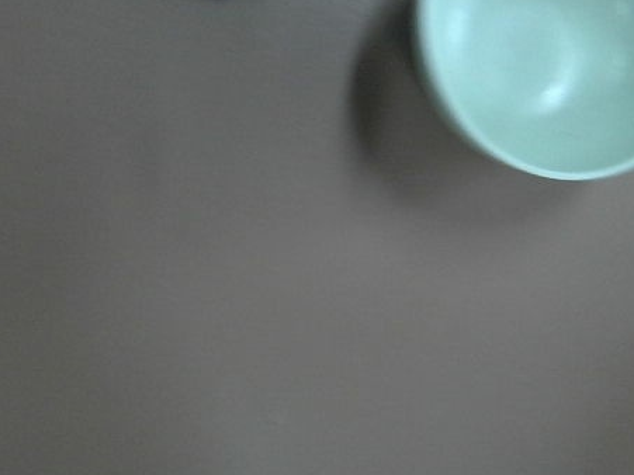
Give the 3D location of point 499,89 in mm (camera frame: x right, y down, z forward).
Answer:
(87, -71, 307)

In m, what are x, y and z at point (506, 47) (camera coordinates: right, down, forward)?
(0.091, -0.091, 0.308)

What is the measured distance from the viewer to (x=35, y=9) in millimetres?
276

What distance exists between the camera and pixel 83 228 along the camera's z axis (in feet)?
0.933

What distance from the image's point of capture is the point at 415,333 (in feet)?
1.029

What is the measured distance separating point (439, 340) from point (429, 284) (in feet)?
0.093

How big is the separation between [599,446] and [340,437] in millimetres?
139

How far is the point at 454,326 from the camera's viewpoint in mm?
317

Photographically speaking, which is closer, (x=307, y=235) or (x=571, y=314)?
(x=307, y=235)

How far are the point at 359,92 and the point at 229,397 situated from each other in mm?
153

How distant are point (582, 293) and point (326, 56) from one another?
0.175 meters

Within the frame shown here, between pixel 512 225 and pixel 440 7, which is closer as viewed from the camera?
pixel 440 7

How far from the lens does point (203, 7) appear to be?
288 mm

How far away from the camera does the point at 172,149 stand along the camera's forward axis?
0.289m

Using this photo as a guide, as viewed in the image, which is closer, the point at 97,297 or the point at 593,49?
the point at 97,297

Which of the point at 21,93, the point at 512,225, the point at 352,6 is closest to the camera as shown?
the point at 21,93

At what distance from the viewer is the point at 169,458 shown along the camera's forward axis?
11.67 inches

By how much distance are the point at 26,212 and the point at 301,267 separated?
12.1 cm

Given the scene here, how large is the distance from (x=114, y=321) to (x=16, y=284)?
43 millimetres

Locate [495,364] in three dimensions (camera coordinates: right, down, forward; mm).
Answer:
(89, 63, 322)

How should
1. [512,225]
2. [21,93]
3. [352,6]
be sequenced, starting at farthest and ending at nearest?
1. [512,225]
2. [352,6]
3. [21,93]

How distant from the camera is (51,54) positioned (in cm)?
27.8

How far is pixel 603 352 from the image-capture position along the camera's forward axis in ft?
1.090
